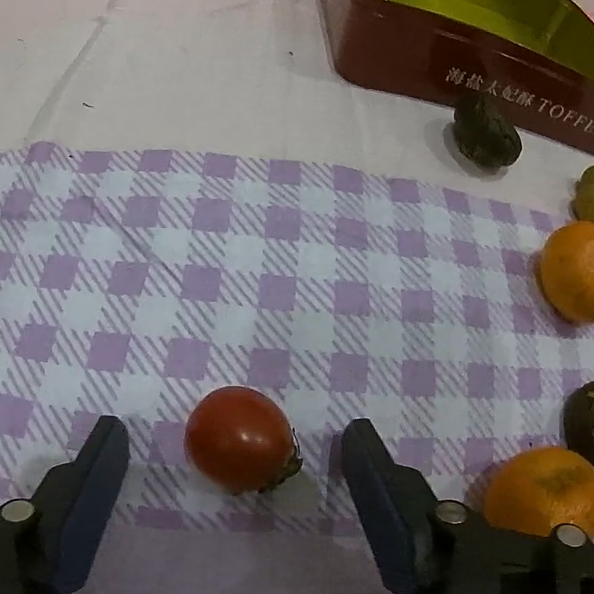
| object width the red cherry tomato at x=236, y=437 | 3 centimetres. |
